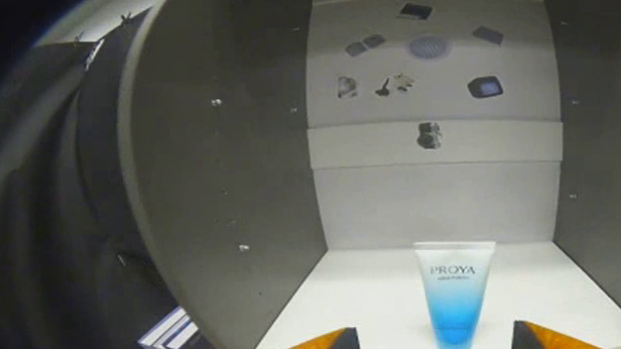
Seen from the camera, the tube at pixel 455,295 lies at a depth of 21.1cm.
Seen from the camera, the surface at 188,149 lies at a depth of 23.9cm.
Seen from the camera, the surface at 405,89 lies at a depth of 46.5cm.
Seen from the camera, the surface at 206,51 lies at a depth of 25.2cm.
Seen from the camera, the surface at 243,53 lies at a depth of 31.3cm.
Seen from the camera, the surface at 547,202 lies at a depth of 37.3cm.
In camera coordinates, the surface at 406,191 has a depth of 47.8cm.
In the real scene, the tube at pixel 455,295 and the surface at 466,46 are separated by 39.8cm, point to point.
